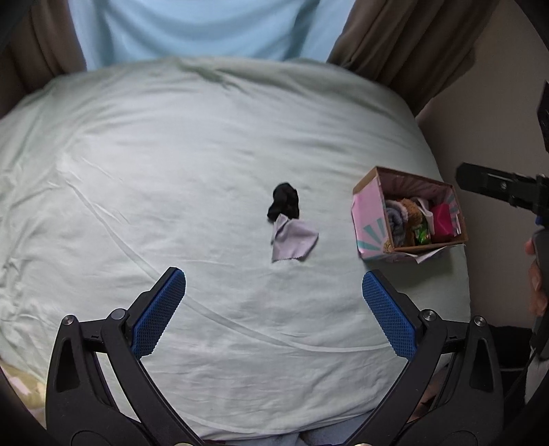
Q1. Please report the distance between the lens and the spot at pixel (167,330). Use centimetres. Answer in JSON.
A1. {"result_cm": 27.7}

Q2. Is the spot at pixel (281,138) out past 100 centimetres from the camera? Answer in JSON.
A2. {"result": false}

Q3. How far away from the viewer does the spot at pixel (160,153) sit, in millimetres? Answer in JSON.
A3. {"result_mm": 405}

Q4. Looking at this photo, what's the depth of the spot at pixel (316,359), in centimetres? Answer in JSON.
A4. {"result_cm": 31.1}

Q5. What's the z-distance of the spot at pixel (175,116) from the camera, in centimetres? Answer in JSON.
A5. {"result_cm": 45.3}

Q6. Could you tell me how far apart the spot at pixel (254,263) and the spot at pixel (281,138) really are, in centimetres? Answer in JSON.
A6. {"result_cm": 30.1}

